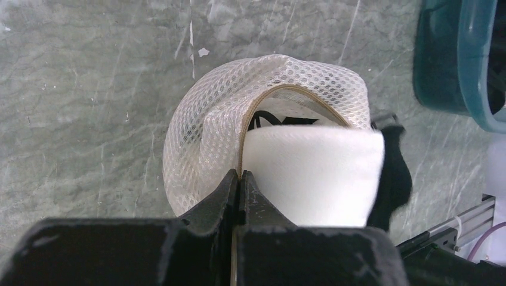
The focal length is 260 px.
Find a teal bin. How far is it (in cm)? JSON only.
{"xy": [454, 89], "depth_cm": 30.3}
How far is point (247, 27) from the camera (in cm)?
21.5
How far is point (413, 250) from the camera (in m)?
0.40
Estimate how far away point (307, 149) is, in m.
0.14
